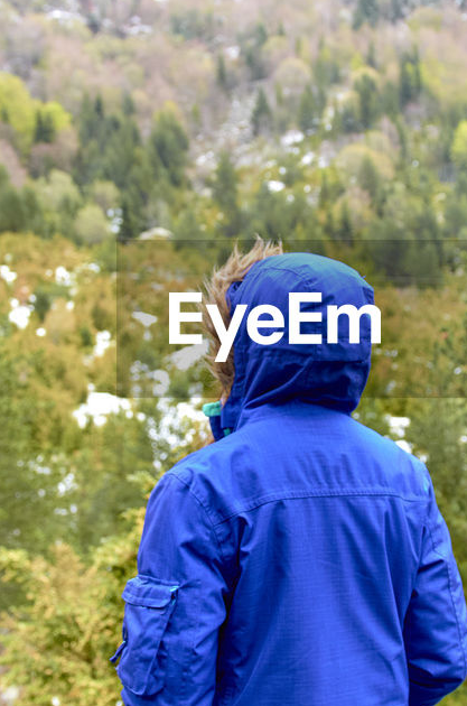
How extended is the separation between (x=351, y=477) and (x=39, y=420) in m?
20.1

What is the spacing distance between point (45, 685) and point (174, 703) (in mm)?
3933

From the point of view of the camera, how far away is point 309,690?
1.43 m

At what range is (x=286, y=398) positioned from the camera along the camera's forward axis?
5.03 ft

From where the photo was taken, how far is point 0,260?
78.0m

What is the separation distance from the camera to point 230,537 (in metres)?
1.40

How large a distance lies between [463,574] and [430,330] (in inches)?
135

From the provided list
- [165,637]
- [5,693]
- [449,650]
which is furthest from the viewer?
[5,693]

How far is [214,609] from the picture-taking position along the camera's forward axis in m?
1.37

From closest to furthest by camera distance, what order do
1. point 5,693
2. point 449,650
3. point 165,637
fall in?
point 165,637
point 449,650
point 5,693

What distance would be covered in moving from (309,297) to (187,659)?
1.88 ft

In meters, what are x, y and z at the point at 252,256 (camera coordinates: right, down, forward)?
(0.04, -0.19, 1.82)

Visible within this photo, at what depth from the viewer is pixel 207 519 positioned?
1379 mm

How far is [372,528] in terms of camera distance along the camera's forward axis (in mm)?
1484

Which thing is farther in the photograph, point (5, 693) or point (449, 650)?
point (5, 693)

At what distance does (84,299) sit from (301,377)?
62041 millimetres

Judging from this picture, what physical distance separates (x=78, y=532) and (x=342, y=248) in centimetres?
898

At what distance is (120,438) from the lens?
2181cm

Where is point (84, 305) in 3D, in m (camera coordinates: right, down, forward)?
(-9.78, -3.15, 61.50)

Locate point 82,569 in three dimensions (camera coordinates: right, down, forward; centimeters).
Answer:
(-175, 251, 1097)

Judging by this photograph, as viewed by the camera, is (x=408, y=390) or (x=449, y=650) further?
(x=408, y=390)

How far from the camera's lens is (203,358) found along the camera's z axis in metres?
1.79
